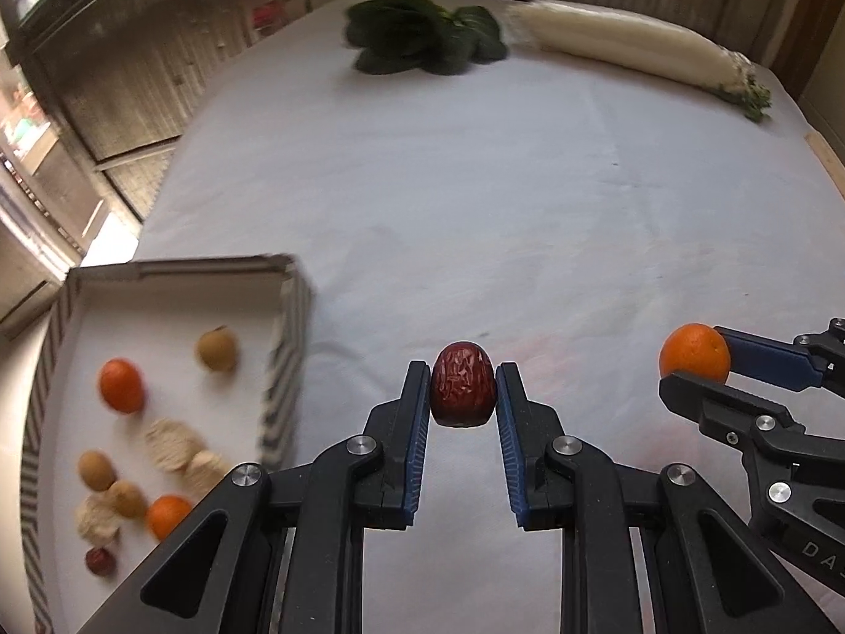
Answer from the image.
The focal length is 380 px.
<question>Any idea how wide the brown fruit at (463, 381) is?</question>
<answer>20 mm.</answer>
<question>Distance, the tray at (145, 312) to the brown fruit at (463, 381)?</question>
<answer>234 mm.</answer>
